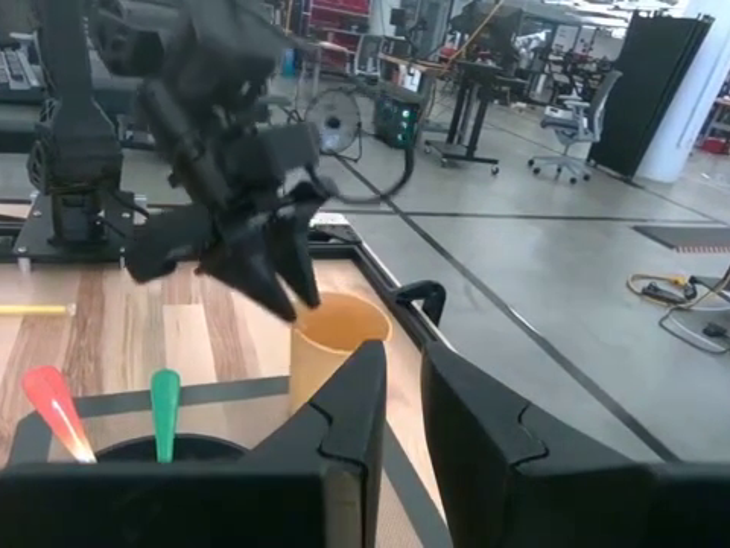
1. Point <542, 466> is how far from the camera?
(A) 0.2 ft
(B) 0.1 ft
A
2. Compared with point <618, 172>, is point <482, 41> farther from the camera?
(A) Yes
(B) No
B
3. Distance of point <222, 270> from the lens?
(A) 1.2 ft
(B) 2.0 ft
A
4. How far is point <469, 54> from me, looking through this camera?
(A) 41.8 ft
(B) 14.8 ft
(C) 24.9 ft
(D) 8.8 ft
B
